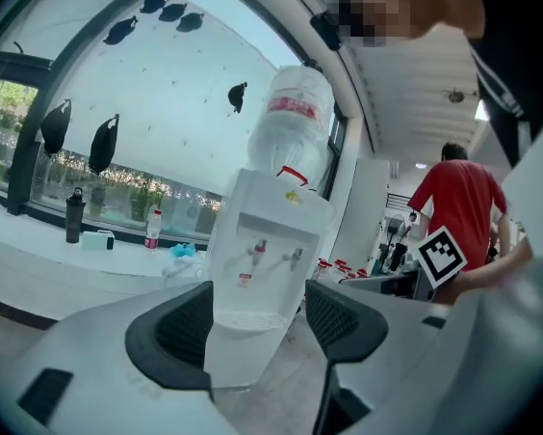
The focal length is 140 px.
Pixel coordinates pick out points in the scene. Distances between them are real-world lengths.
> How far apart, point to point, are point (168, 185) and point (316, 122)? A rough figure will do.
Around 78 cm, point to point.
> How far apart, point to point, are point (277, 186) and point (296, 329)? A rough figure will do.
Around 111 cm, point to point.
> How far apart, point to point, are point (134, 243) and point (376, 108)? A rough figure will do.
Around 332 cm, point to point.
